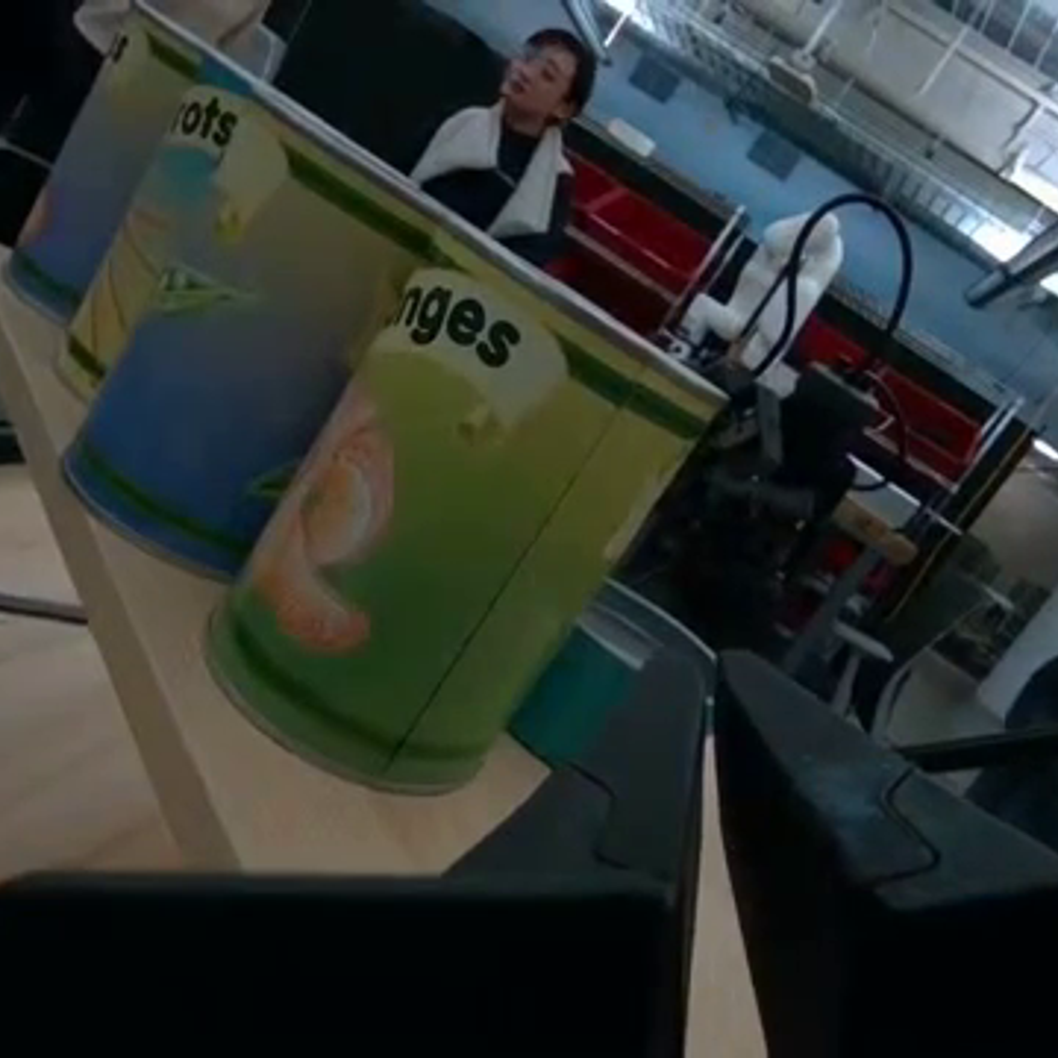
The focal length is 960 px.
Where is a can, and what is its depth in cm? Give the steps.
Pixel: (515, 427)
Opposite edges: (299, 750), (584, 305)
Size in the image = √((584 - 299)² + (750 - 305)²) = 528 px
Actual size ≈ 9.6 cm
Depth = focal length · actual size / size in the image = 960 · 9.6 / 528 = 17.5 cm
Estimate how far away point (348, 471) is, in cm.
16.9
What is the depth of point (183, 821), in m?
0.150
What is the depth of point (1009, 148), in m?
2.894
